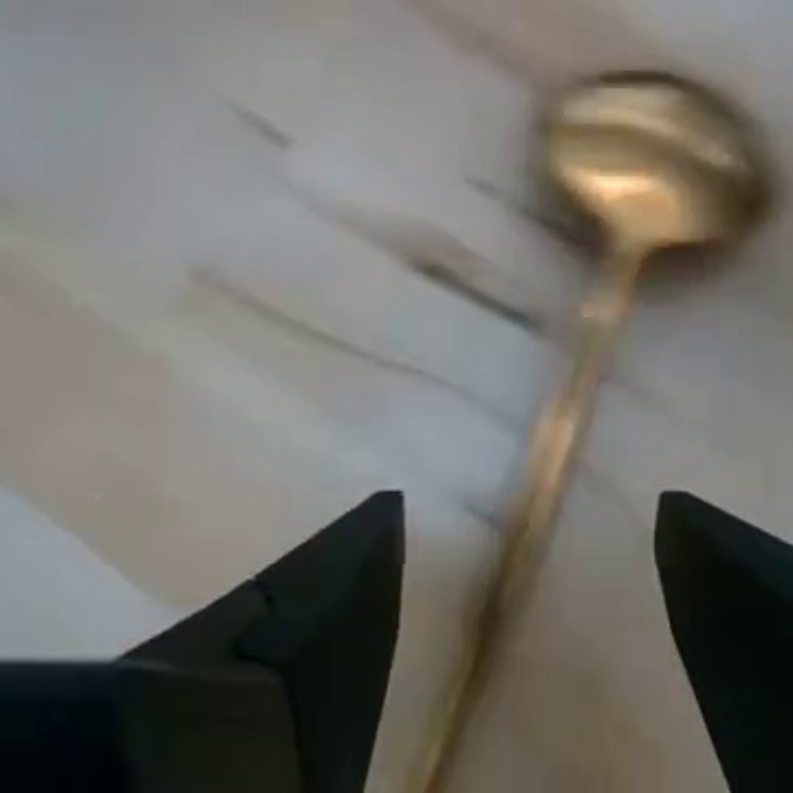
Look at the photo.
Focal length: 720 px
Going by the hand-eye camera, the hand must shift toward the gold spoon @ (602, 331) up.
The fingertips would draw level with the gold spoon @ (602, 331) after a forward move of 0.037 m.
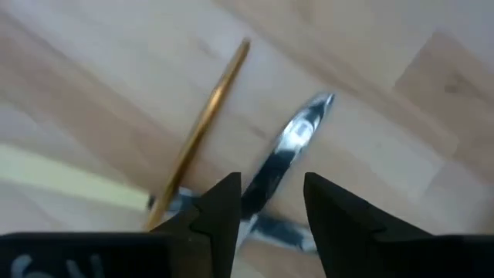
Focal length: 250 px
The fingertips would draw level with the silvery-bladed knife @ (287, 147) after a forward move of 0.037 m.
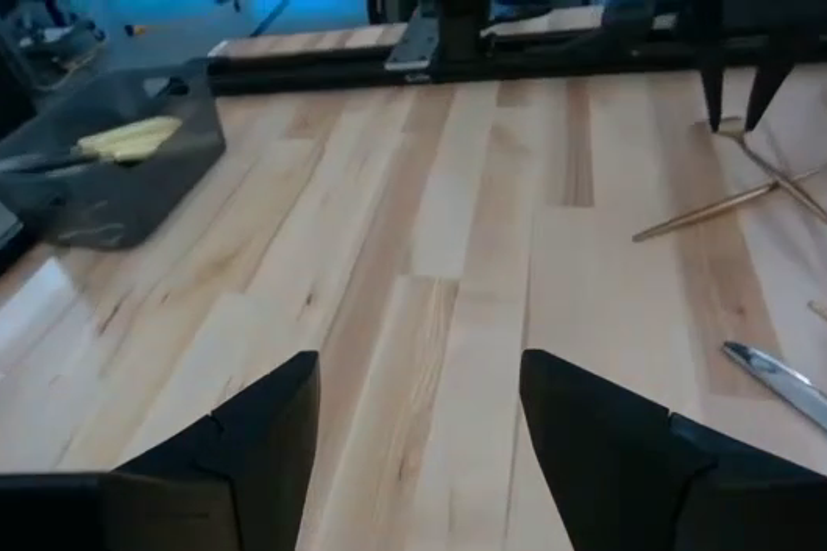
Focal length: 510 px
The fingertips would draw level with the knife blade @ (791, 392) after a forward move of 0.120 m.
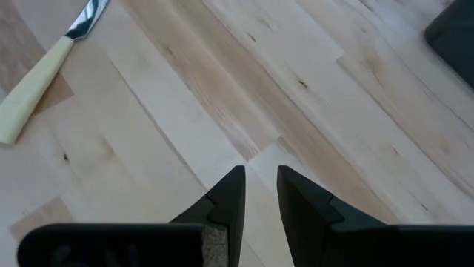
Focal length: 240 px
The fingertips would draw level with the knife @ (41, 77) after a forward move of 0.122 m.
